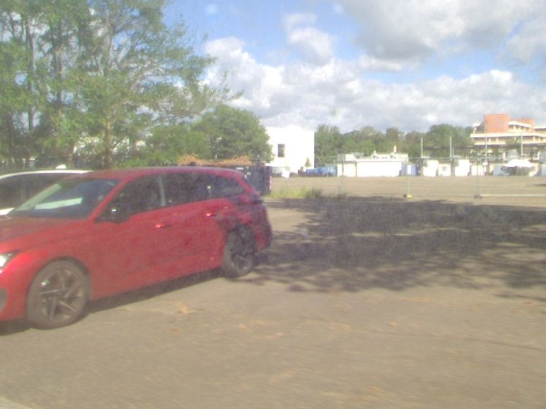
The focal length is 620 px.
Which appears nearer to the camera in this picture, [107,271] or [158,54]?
[107,271]

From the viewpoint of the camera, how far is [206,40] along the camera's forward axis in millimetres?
24965

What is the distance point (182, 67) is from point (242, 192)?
15.5m

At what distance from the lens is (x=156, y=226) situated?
6.95 metres

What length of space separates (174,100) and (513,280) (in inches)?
606

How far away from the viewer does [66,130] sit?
57.1 feet

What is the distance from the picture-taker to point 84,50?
20.6 metres

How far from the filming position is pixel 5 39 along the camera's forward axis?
62.9ft

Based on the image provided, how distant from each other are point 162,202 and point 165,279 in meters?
0.94

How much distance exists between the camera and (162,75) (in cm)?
2407

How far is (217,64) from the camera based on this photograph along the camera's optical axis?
22241 mm

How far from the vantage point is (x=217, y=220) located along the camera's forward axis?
776 centimetres

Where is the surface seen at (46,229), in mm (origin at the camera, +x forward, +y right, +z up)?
(5975, -2149, -224)

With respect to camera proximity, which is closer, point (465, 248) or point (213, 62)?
point (465, 248)

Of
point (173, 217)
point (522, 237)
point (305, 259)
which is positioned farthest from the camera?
point (522, 237)

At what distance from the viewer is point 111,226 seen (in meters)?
6.48

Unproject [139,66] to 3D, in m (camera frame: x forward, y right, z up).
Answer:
(25.01, -5.41, 5.36)

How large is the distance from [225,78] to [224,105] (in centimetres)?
326

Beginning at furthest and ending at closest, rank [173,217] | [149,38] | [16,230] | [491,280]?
[149,38], [491,280], [173,217], [16,230]

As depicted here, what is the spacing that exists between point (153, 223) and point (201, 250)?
86 centimetres

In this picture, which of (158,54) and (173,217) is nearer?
(173,217)

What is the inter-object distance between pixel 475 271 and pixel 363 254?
1924mm

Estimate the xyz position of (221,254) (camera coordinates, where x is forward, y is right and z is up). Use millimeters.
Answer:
(7847, -640, -600)
